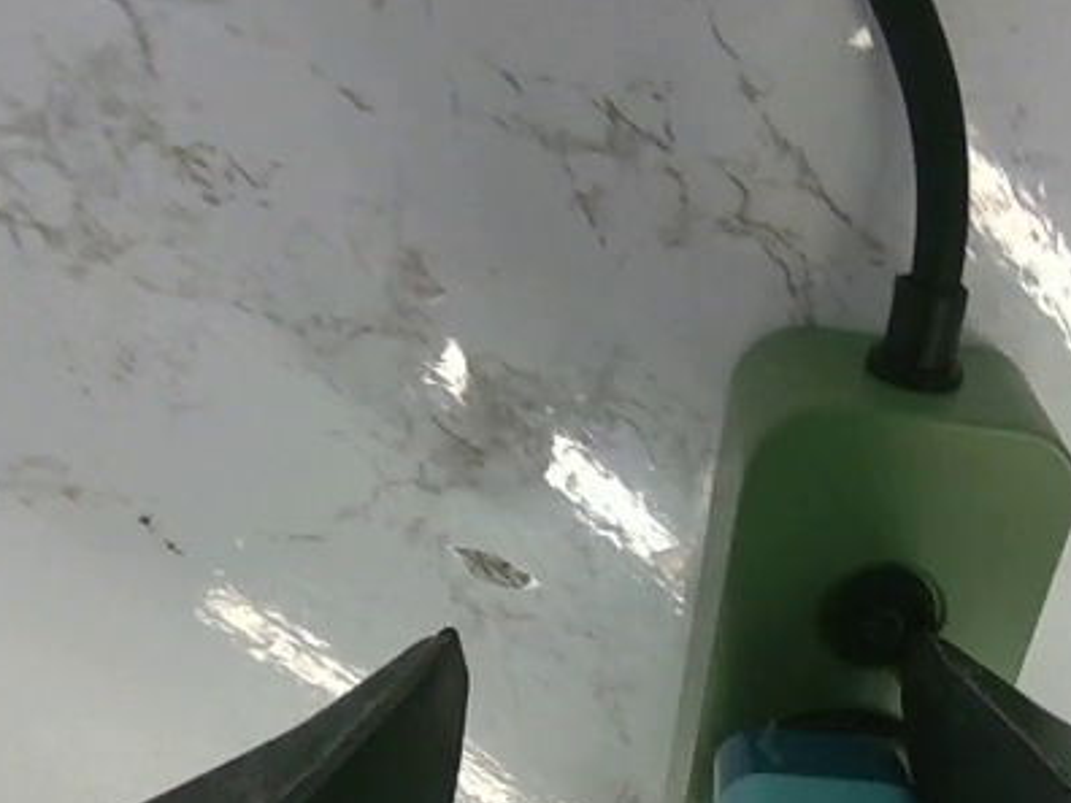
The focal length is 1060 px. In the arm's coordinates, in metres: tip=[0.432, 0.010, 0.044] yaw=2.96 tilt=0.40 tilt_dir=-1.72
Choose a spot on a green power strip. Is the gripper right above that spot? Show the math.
Green power strip: at (847, 471)
Spot straight below the gripper: (685, 566)
Offset right in the picture ≈ 0.022 m
Offset up in the picture ≈ 0.029 m
Picture right, in the arm's axes = (cos(yaw), sin(yaw)) = (cos(2.96), sin(2.96)) = (-0.984, 0.181)
Picture up, in the arm's axes = (-sin(yaw), cos(yaw)) = (-0.181, -0.984)
Move = offset right * picture right + offset up * picture up = 0.022 * (-0.984, 0.181) + 0.029 * (-0.181, -0.984) = (-0.027, -0.025) m
Goal = tip + move = (0.432, 0.010) + (-0.027, -0.025) = (0.405, -0.015) m
Distance to move = sqrt((-0.027)^2 + (-0.025)^2) = 0.037 m
Lined up (within 0.02 m)? 0.037 >= 0.02, so no
